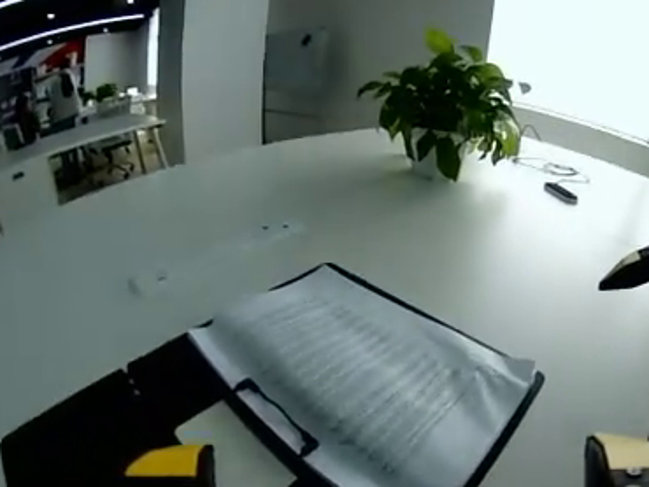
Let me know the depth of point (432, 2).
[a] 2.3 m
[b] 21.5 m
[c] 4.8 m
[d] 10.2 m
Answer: [a]
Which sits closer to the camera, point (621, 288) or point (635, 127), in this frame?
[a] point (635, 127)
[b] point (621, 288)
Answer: [b]
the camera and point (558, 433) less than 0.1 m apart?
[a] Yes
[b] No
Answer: [b]
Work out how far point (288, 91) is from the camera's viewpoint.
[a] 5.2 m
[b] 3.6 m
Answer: [b]
